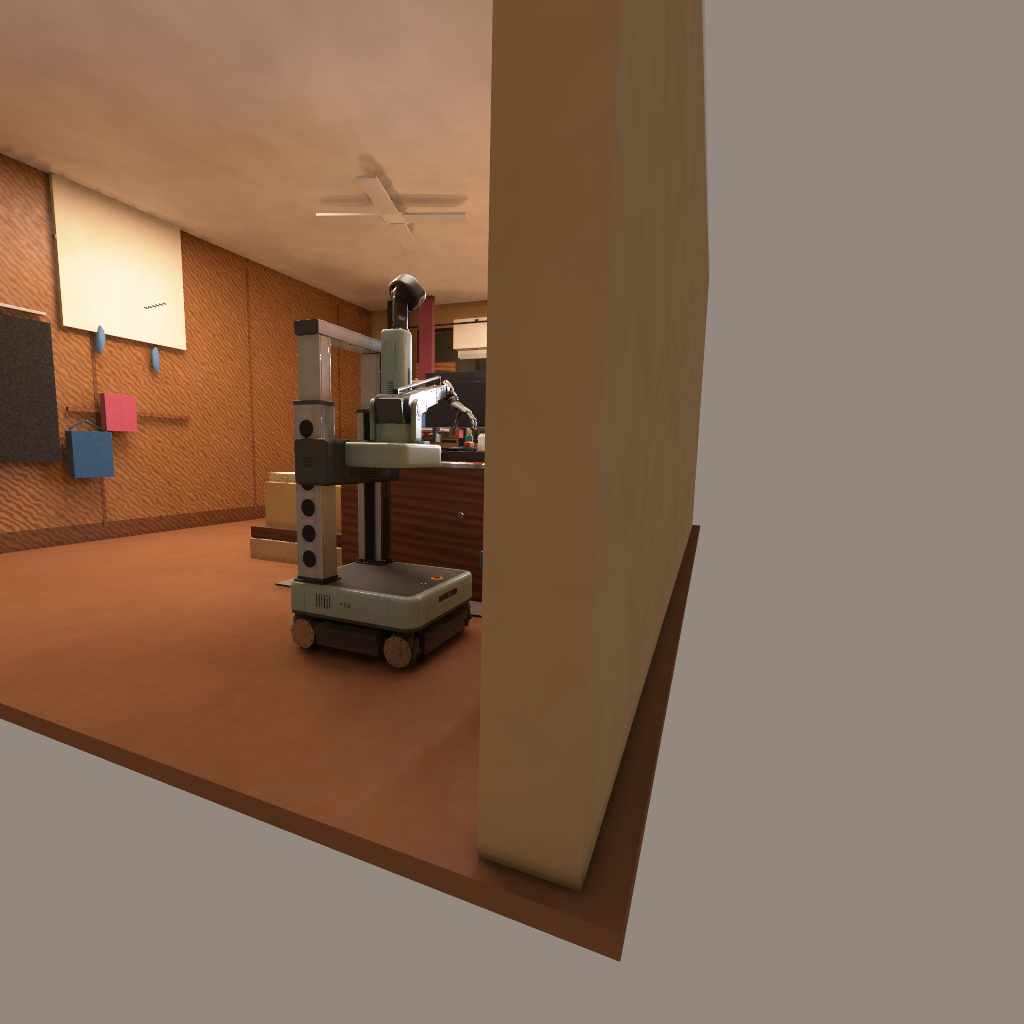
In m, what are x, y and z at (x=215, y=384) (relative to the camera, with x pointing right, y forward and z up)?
(-2.798, 4.721, 1.203)

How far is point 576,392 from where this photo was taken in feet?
2.59

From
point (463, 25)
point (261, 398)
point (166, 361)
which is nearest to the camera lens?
point (463, 25)

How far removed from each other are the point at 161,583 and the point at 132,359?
2.37m

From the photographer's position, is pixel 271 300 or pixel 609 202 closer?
pixel 609 202

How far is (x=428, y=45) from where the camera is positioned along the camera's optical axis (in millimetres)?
2289

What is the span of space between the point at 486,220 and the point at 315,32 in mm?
1909

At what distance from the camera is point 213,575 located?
2.94 metres

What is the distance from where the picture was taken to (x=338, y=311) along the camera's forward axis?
6.16m

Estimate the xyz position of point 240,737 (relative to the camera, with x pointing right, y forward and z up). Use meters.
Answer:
(-0.714, 1.315, -0.593)

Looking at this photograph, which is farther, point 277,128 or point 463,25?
point 277,128

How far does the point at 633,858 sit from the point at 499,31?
4.722 ft

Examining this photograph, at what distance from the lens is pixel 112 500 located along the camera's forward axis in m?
3.97

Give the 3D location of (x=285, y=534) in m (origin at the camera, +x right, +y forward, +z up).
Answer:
(-1.494, 3.300, -0.148)

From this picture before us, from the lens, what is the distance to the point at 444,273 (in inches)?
205.98

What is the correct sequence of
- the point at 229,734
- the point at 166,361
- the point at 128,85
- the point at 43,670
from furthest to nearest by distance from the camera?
1. the point at 166,361
2. the point at 128,85
3. the point at 43,670
4. the point at 229,734

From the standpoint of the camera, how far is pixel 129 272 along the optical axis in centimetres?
393.2

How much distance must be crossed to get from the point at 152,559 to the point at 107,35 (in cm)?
274.1

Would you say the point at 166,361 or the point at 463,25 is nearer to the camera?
the point at 463,25

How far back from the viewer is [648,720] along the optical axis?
145.0 centimetres

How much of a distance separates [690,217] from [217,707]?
2620mm

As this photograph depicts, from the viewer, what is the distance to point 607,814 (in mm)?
1067

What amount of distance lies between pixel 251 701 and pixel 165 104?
10.653 ft
